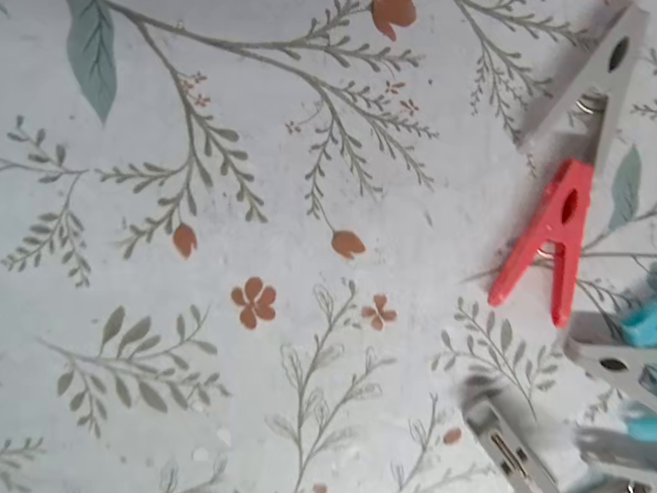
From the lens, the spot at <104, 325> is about 21.4 centimetres away.
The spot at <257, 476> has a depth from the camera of 21.7 centimetres.
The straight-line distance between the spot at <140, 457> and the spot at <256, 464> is 4.2 centimetres.
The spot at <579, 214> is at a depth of 19.1 centimetres.
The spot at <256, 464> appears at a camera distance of 21.7 centimetres.
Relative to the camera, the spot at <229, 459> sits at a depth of 21.7 centimetres.
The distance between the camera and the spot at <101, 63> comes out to 20.6 centimetres.
